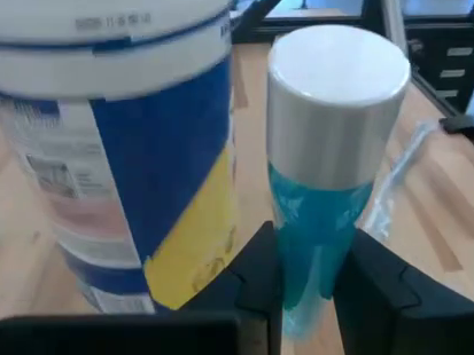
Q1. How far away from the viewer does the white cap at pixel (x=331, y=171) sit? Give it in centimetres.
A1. About 5.9 cm.

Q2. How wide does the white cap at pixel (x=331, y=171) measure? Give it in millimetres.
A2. About 19 mm.

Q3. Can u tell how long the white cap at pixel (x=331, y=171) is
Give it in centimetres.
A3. About 2.7 cm.

